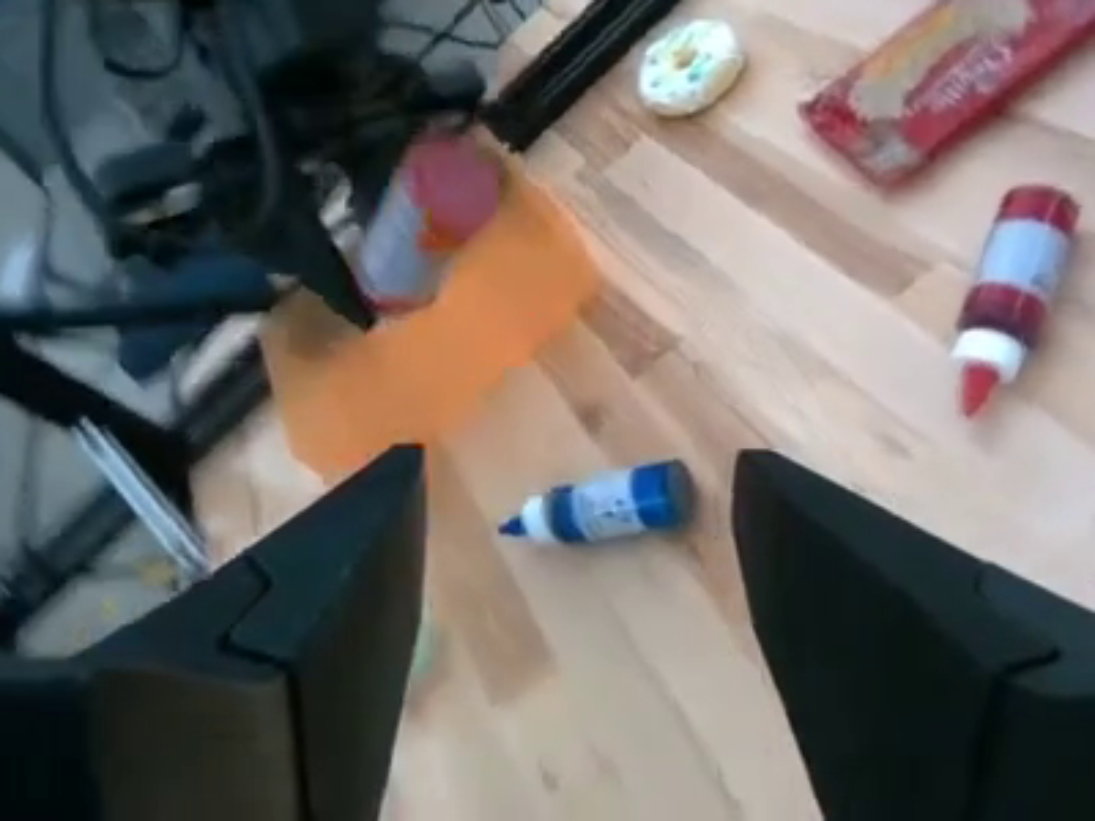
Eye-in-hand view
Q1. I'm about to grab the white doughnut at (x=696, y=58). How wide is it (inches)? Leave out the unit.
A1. 3.1

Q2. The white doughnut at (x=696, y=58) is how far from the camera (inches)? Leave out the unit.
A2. 26.2

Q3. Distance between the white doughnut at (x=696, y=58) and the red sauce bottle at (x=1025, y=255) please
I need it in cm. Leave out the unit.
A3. 32.0

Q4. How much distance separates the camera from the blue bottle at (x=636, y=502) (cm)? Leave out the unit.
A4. 47.4

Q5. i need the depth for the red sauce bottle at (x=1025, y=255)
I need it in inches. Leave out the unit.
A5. 16.3

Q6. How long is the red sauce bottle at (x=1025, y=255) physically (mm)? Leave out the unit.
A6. 120

